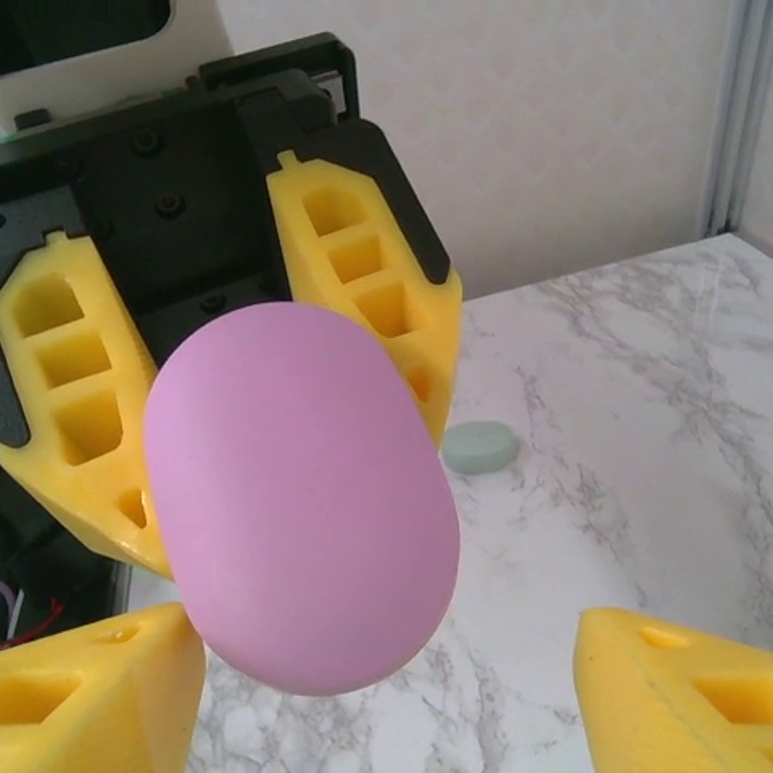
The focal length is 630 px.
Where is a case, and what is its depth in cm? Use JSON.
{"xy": [298, 501], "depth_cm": 8.3}
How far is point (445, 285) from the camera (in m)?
0.12
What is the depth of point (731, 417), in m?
0.53
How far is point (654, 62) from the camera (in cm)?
68.5
